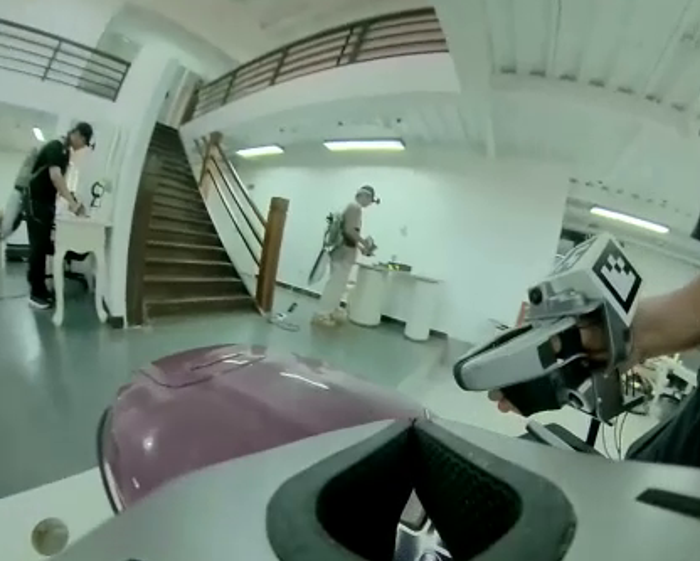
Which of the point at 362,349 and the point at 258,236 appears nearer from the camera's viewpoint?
the point at 362,349

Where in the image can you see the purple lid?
(224,403)

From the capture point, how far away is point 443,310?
306.8 centimetres

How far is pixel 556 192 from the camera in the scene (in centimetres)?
233.8

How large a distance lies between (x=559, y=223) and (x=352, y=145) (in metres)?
2.782

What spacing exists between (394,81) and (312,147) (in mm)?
2484

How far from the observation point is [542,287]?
0.667ft

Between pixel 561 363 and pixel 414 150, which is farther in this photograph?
pixel 414 150

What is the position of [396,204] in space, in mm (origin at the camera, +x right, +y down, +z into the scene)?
(620, -1068, 3451)

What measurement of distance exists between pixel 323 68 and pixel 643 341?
3.811 metres

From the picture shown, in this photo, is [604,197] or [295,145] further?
[295,145]

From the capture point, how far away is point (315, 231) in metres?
4.179

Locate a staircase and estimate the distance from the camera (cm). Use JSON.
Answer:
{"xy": [180, 233], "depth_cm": 294.5}

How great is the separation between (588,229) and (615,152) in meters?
2.288

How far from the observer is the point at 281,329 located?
253.4 centimetres

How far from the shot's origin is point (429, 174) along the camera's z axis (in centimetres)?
319.5

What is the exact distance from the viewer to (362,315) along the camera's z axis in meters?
3.176

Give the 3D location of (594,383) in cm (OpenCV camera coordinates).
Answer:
(20.1, 8.6, 14.0)

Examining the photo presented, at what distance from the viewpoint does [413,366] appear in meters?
2.185
